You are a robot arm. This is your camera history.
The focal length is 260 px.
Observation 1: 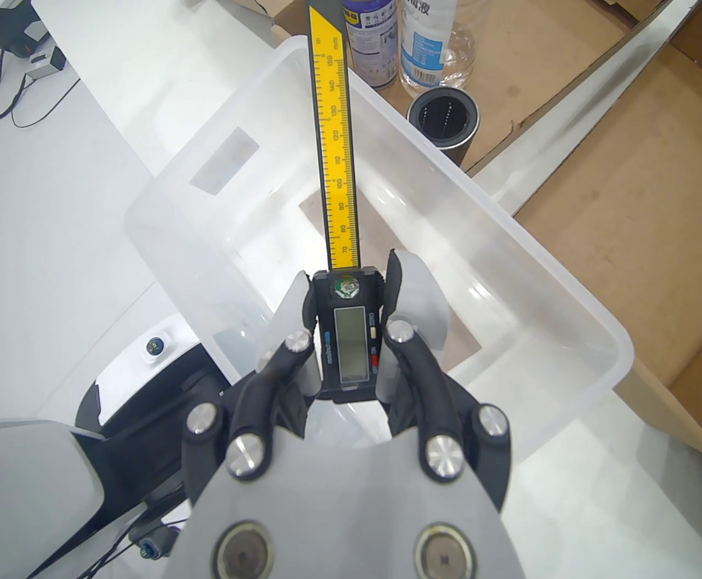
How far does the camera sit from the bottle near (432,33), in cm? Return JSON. {"estimate_cm": 17.4}
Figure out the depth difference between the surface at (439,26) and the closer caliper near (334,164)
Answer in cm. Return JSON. {"estimate_cm": 5.7}
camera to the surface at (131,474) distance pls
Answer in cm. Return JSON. {"estimate_cm": 57.5}
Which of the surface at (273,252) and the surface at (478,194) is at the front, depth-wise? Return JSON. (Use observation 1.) {"estimate": "surface at (478,194)"}
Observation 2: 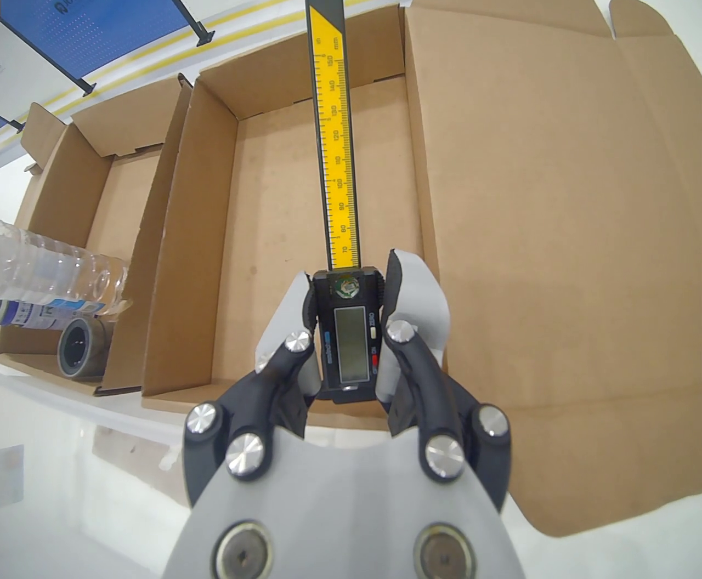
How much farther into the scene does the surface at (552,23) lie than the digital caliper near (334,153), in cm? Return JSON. {"estimate_cm": 9.9}
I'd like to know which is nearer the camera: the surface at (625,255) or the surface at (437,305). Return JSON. {"estimate": "surface at (437,305)"}
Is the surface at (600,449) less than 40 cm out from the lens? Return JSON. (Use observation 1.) {"estimate": true}
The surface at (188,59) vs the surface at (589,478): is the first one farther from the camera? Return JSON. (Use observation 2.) {"estimate": true}
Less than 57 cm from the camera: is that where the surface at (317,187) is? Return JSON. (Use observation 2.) {"estimate": true}
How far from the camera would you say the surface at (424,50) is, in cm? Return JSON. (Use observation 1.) {"estimate_cm": 18.8}
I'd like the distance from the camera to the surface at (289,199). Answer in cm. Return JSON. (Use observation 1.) {"estimate_cm": 27.1}
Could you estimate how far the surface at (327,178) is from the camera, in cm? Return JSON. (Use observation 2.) {"estimate_cm": 11.2}
